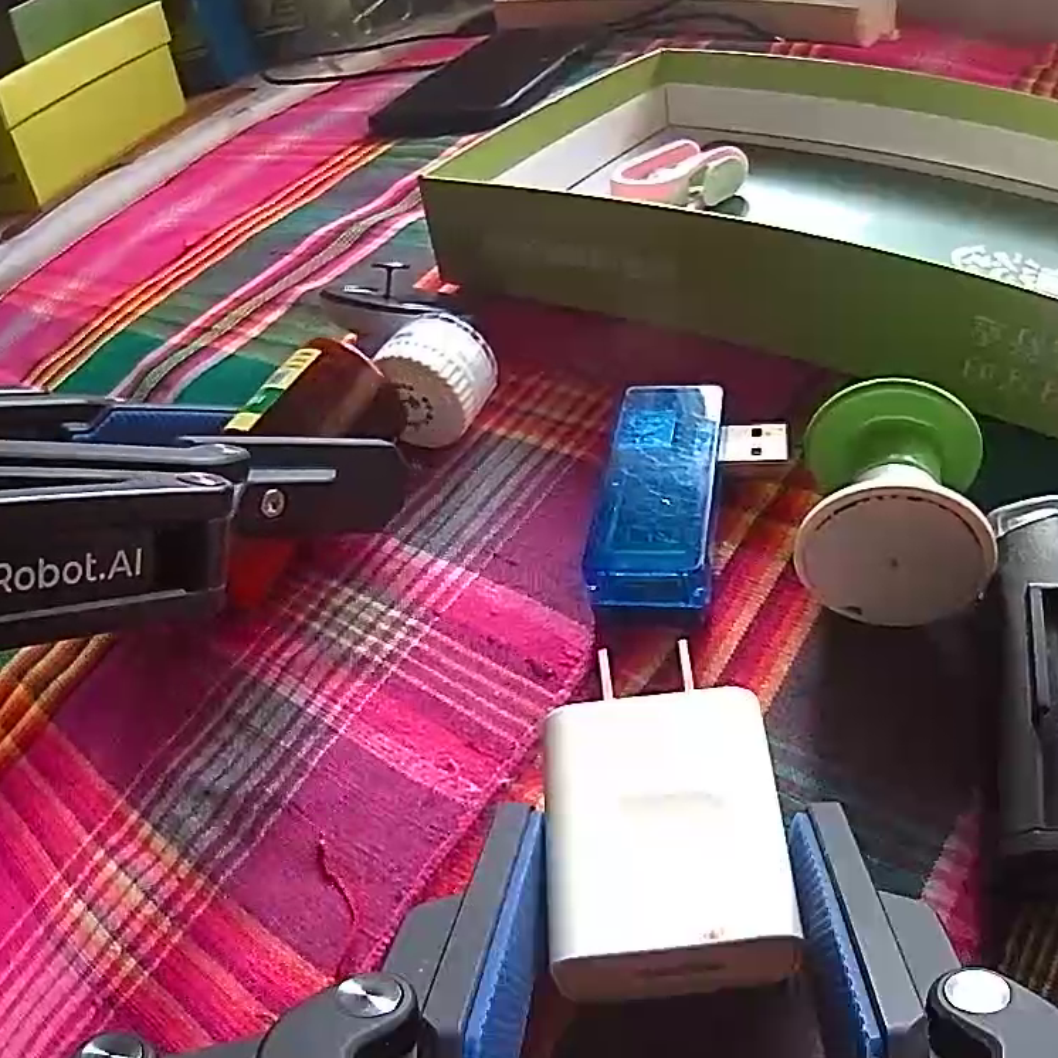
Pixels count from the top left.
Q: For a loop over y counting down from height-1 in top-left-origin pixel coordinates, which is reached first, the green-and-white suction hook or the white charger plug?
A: the white charger plug
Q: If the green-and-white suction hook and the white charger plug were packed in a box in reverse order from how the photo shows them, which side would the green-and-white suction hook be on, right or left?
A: left
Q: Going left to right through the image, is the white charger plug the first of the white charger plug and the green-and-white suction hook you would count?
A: yes
